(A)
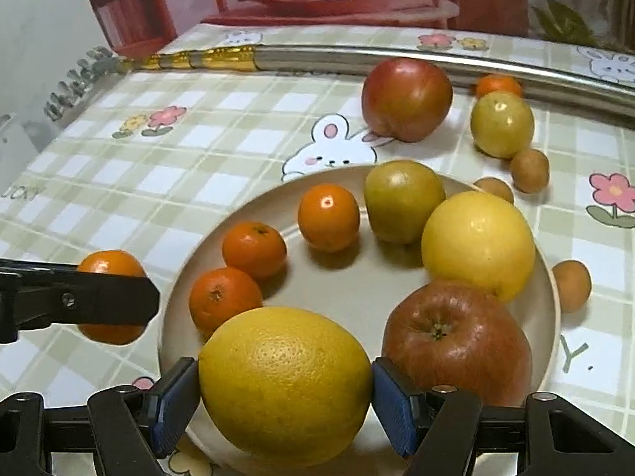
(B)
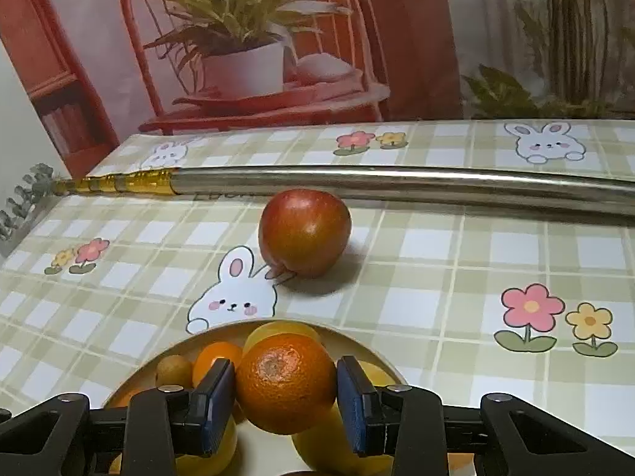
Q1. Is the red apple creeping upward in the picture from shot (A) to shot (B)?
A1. no

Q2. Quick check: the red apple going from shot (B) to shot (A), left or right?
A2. right

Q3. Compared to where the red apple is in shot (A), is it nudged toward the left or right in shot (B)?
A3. left

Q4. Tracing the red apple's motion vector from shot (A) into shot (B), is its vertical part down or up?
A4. down

